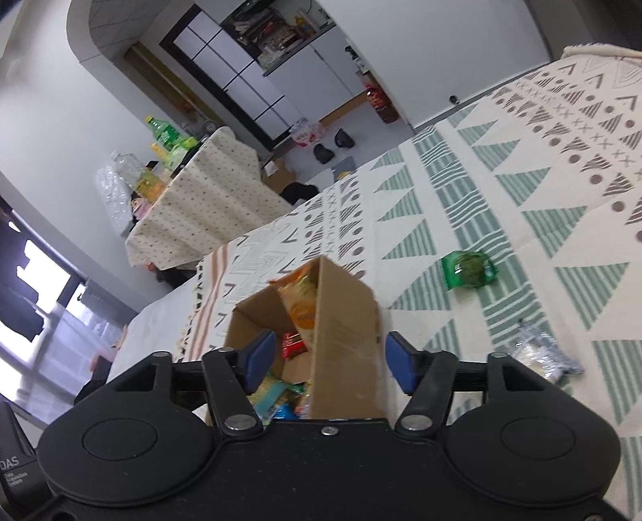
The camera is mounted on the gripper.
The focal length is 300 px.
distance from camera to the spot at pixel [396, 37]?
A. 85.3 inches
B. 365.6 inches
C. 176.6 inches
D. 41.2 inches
D. 41.2 inches
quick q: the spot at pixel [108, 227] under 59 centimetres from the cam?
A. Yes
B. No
B. No
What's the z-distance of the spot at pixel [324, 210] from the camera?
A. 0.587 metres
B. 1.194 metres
A. 0.587 metres
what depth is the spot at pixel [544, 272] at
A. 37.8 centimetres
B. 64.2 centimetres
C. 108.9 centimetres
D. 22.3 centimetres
D. 22.3 centimetres
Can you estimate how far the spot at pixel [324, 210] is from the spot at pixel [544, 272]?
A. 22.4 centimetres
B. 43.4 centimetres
B. 43.4 centimetres
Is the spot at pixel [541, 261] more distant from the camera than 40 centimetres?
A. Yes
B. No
B. No
